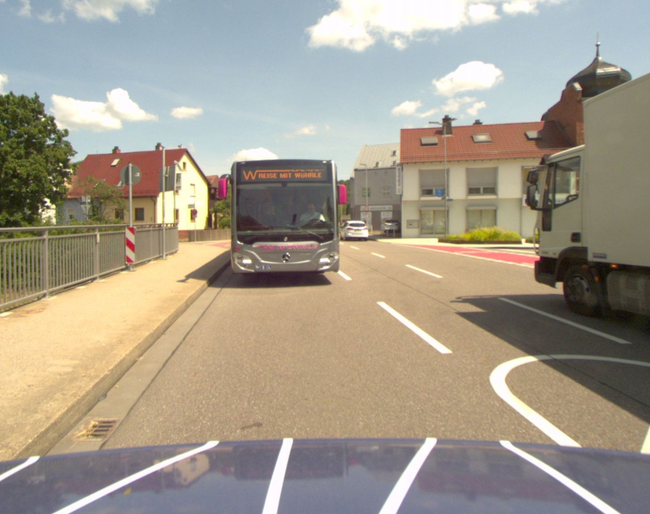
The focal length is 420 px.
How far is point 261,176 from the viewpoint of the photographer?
9.60 meters

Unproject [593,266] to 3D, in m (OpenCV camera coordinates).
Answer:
(3.61, 0.11, 6.18)

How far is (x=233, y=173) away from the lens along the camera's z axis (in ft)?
31.2

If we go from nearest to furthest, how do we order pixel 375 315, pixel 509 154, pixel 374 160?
pixel 375 315 → pixel 509 154 → pixel 374 160

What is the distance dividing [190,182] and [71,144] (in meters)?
13.0

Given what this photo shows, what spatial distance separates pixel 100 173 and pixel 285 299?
134 ft

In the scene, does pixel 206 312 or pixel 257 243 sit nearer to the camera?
pixel 206 312

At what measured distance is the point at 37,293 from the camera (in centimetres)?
705

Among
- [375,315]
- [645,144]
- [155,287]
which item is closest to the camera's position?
[645,144]

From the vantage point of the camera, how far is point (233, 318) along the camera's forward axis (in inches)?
288

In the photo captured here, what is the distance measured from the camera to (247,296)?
9.31 meters

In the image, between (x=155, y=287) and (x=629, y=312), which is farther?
(x=155, y=287)

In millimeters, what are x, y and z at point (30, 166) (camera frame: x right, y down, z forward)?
(-19793, -6024, 26215)

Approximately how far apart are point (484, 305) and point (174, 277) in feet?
24.9

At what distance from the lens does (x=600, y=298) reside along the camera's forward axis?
6276 mm

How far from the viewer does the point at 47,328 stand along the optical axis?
19.6ft

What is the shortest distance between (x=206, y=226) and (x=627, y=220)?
1728 inches

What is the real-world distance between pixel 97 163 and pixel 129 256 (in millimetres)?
38203

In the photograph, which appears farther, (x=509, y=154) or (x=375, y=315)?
(x=509, y=154)

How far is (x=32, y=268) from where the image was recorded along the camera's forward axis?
687 cm

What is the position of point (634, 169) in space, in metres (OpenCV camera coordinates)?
(3.55, -1.04, 5.20)

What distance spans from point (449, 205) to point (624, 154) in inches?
1133

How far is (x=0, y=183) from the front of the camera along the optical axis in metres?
26.3
